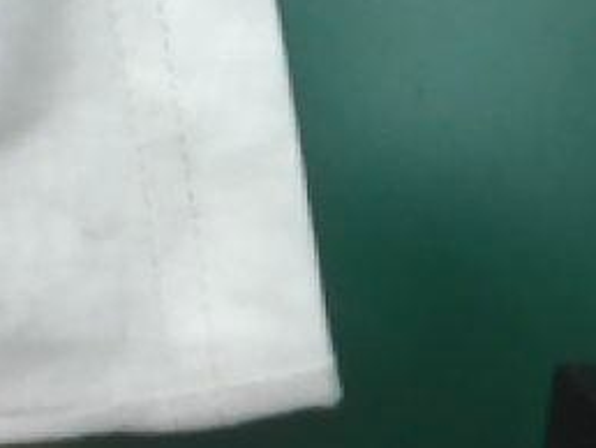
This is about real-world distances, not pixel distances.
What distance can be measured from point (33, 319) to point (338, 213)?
0.145 ft

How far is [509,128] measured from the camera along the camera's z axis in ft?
0.527

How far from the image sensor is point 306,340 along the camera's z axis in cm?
15.7

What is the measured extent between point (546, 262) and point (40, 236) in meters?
0.071

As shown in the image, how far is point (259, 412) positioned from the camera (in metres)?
0.158

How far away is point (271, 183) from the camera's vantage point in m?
0.153

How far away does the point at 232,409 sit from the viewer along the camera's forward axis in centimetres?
15.8

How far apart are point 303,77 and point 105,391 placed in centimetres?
5.1

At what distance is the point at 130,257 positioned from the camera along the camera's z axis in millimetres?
154

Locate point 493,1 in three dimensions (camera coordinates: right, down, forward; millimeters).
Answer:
(27, -31, 157)

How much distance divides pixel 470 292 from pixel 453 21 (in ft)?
0.127

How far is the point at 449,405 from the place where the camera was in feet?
0.553

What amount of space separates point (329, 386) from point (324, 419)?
0.035ft

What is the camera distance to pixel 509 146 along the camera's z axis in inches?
6.34

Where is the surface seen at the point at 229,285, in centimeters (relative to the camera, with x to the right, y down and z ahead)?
(-0.9, 0.8, 15.5)

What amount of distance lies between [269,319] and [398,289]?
0.81 inches

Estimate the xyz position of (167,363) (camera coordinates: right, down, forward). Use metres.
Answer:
(-0.018, 0.019, 0.156)

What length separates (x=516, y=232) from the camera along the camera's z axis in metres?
0.164
